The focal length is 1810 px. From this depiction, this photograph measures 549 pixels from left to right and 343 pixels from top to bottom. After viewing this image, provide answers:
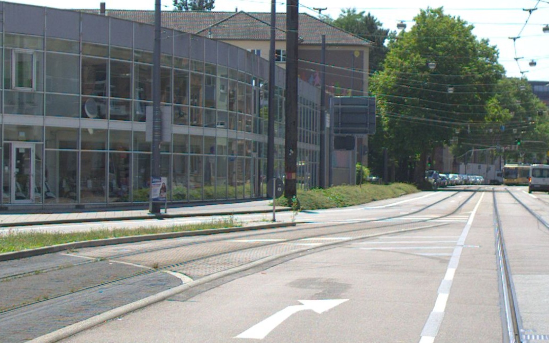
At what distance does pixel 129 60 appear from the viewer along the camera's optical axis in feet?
233

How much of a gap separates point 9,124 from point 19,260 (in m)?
34.8

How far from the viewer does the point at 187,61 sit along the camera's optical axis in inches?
2899

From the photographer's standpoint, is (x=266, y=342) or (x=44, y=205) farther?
(x=44, y=205)

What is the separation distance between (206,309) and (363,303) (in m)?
2.53

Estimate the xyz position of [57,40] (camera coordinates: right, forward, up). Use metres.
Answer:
(-7.70, 64.19, 4.61)

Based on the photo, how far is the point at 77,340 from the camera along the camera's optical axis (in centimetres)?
1530

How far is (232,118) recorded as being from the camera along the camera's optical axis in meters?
79.6

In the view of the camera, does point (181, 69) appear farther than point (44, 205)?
Yes

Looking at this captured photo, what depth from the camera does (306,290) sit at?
76.7 ft

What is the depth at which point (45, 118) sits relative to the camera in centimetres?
6352

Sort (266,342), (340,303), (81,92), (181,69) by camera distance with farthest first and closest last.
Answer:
(181,69), (81,92), (340,303), (266,342)

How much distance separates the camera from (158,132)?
2784 inches

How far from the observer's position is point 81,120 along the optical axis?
65.4 metres

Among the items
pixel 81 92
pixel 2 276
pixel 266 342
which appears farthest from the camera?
pixel 81 92

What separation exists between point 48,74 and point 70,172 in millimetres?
3660

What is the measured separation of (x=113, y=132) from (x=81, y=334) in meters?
51.7

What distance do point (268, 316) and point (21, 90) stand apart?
44.5m

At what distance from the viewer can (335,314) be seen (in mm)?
19617

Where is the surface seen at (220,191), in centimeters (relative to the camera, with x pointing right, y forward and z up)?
(-232, 7763, -86)

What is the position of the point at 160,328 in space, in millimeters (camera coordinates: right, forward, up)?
(-1081, 17150, -1477)

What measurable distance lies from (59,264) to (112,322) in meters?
11.2

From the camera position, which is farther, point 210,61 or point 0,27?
point 210,61
